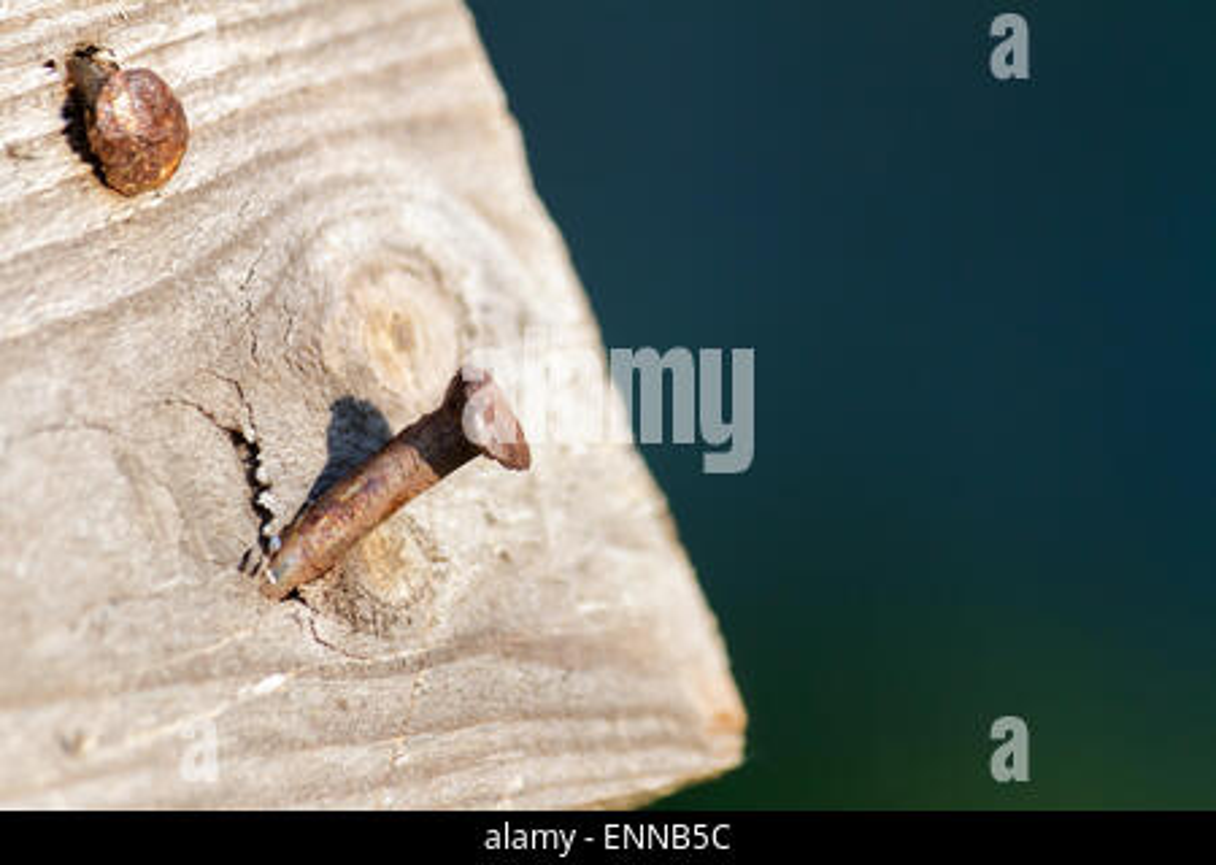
the rusty nail near (398, 479) camera depth	21.0 cm
